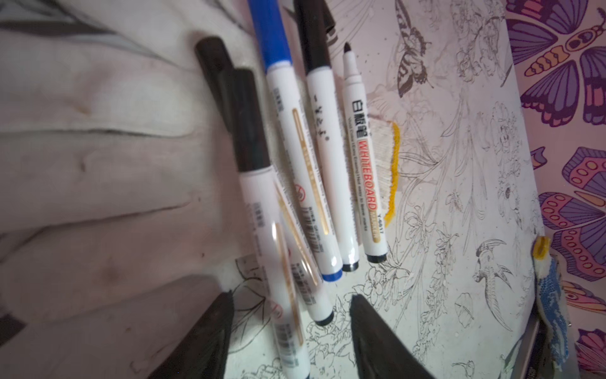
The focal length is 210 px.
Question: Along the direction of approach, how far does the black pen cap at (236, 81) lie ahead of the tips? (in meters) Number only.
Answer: 0.028

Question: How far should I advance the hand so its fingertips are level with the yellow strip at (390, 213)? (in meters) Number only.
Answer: 0.069

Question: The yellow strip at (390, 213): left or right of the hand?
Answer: right

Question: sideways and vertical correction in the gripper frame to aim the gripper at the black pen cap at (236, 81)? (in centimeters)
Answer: left by 2.2, then up by 8.5

